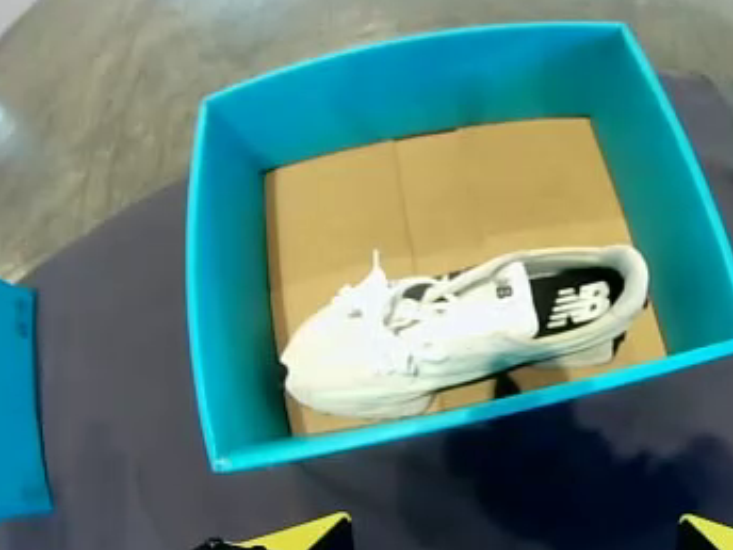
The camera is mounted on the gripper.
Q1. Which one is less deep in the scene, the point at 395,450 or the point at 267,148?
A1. point at 395,450

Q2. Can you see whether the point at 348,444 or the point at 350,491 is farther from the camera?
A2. point at 350,491

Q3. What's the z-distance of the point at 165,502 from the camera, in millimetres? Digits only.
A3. 405

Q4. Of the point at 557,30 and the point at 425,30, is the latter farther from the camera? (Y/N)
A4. Y.

